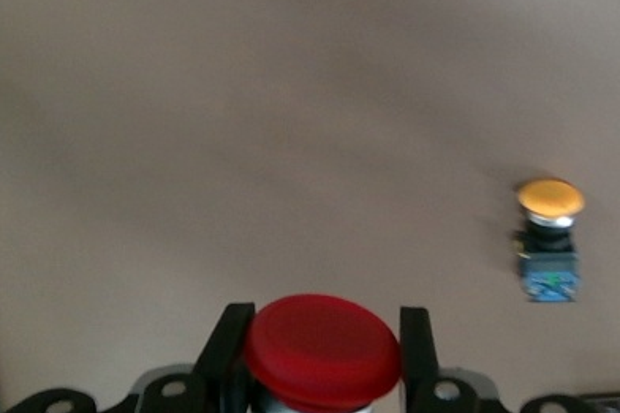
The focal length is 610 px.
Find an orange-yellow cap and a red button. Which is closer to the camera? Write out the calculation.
Orange-yellow cap: pixel (548, 198), depth: about 40.8 cm
Red button: pixel (326, 356), depth: about 14.2 cm
Compare the depths: 14.2 < 40.8
Answer: red button
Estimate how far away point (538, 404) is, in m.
0.112
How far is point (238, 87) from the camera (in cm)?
42.5
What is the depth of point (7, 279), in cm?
49.5
